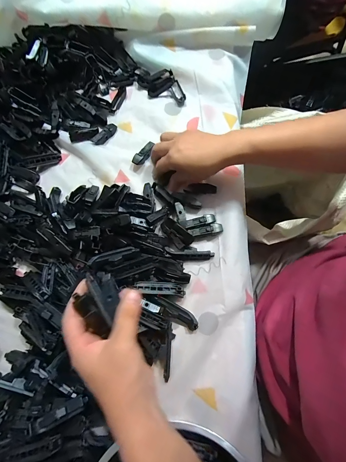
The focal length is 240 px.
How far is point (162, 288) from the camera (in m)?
0.331
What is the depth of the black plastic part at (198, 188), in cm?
38.1
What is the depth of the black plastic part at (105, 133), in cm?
43.7
